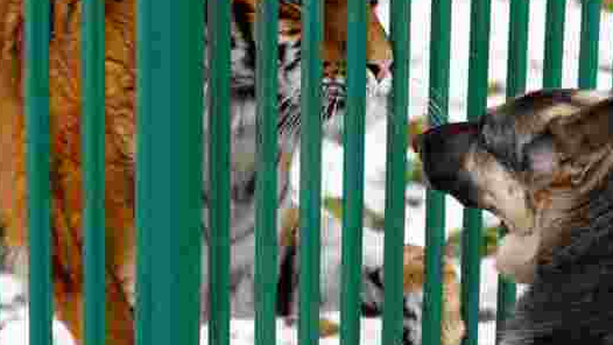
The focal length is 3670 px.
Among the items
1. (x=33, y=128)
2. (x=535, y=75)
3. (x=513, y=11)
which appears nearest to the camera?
(x=33, y=128)

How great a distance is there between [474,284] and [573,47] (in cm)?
1067

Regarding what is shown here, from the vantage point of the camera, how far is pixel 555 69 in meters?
6.66

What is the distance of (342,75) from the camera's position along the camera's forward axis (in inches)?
284

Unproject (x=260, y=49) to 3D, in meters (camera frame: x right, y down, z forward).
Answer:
(-0.07, -0.20, 5.82)

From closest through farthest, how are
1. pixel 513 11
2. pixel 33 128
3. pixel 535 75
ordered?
1. pixel 33 128
2. pixel 513 11
3. pixel 535 75

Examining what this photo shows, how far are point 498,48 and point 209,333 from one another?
11008 millimetres

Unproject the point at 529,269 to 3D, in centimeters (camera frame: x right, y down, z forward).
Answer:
(37, 16, 605)

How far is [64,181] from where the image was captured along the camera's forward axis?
8.05m

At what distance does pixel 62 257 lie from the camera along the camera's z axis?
8.16m

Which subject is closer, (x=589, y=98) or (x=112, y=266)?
(x=589, y=98)

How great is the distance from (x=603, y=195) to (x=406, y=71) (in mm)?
487

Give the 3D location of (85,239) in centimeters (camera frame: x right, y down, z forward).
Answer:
(-34, 10, 556)

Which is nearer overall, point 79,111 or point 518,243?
point 518,243

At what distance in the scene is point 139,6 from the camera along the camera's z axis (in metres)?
5.42

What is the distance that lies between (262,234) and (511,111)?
48 centimetres

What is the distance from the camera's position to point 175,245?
5.57 metres

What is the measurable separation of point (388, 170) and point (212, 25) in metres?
0.58

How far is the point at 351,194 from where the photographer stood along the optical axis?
6102 millimetres

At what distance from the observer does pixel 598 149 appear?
574 centimetres

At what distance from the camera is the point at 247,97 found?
7.92m

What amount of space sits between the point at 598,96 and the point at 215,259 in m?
0.68

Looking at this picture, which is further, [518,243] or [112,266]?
[112,266]
